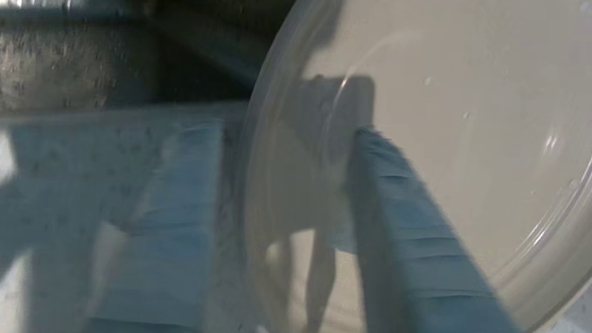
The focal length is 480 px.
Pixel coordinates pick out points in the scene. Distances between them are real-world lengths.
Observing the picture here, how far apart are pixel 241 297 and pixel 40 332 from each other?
2.77 inches

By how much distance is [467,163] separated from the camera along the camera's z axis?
19.7 cm

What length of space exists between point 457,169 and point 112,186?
0.429 ft

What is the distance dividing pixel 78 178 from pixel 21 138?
0.82 inches

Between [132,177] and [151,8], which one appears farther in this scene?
[151,8]

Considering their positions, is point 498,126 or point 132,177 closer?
point 132,177

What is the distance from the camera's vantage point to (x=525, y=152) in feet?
0.693

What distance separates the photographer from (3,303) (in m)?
0.141

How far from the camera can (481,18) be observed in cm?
17.1

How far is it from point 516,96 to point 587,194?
0.071 m

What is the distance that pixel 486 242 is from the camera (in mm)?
217

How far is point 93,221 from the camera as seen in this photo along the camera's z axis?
148 mm

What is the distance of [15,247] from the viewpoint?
14.0 centimetres

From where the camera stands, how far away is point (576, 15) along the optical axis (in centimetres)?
19.2

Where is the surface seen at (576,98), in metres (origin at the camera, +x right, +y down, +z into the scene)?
(0.116, -0.028, 0.213)

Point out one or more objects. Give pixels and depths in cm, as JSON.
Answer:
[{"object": "cream plate", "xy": [473, 121], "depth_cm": 19.1}]

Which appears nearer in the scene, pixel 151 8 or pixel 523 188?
pixel 523 188

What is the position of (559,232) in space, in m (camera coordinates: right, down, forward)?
(0.119, 0.030, 0.232)
